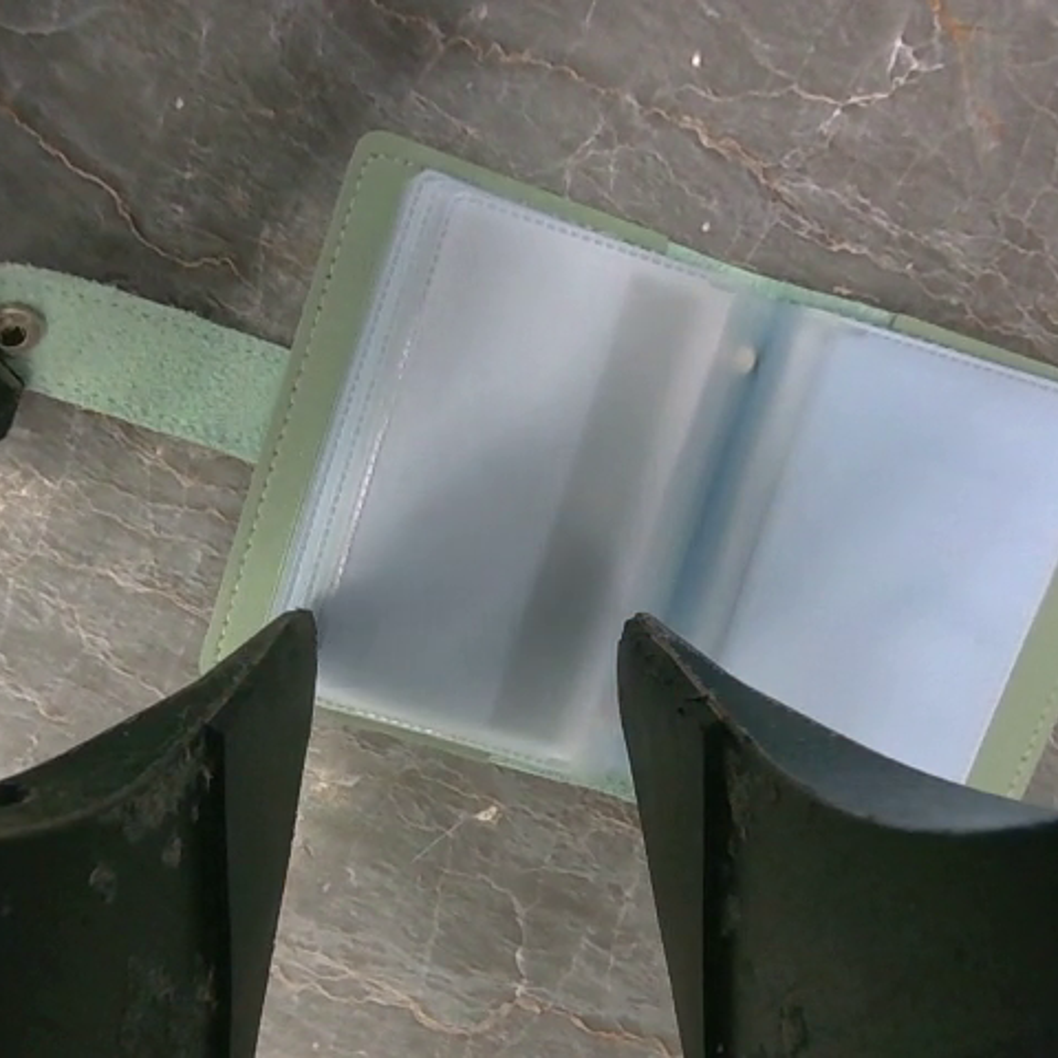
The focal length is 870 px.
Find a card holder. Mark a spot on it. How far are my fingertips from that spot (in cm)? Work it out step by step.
Where the fingertips would meet: at (464, 634), depth ~ 14.9 cm
Card holder: at (585, 435), depth ~ 16.1 cm
Forward = object depth - fingertip depth = 16.1 - 14.9 = 1.2 cm
Right of the fingertips ~ 2.2 cm
Down from the fingertips ~ -3.6 cm
Distance = sqrt(forward**2 + right**2 + down**2) = sqrt(1.2**2 + 2.2**2 + (-3.6)**2) = 4.4 cm
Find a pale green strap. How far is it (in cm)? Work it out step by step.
Location: (139, 362)
Opposite edges: (93, 410), (130, 295)
Apparent size = sqrt((130 - 93)**2 + (410 - 295)**2) = 121 px
True size ~ 2.1 cm
Depth = focal length * true size / apparent size = 870 * 2.1 / 121 = 15.1 cm
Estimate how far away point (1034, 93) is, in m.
0.161
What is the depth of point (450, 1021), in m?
0.181
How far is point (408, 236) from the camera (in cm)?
15.4
